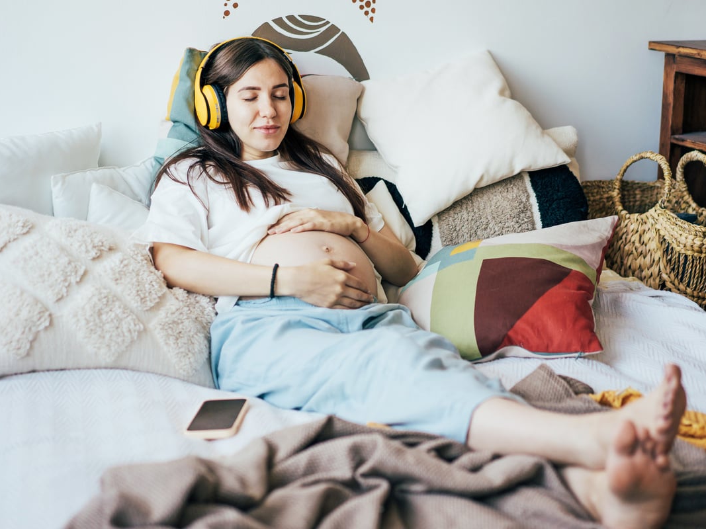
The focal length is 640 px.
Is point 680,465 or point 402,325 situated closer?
point 680,465

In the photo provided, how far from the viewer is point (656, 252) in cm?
177

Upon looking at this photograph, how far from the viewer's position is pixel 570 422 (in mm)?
915

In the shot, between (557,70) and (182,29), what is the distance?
1.18 metres

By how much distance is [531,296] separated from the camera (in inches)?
53.5

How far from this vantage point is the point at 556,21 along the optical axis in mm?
2047

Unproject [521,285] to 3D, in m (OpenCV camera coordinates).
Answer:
(0.36, 0.05, 1.38)

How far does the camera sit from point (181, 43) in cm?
183

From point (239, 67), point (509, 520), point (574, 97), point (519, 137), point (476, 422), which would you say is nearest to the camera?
point (509, 520)

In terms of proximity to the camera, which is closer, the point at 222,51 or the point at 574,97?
the point at 222,51

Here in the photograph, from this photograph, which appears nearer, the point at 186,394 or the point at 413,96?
the point at 186,394

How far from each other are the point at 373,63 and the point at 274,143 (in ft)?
1.86

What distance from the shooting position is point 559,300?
4.43 feet

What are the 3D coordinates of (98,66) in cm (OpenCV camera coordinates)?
(-71, -55, 180)

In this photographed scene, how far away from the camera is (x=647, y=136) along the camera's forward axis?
7.34ft

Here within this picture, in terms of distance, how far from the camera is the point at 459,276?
1.44 meters

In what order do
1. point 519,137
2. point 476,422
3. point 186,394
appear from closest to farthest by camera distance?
point 476,422
point 186,394
point 519,137

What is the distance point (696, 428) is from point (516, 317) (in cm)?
40

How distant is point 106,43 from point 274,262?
0.87 metres

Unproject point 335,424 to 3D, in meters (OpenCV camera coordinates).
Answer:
(-0.03, 0.25, 0.99)

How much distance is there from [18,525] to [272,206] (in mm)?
830

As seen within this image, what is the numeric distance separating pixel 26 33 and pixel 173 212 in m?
0.77

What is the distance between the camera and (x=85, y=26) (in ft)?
5.77
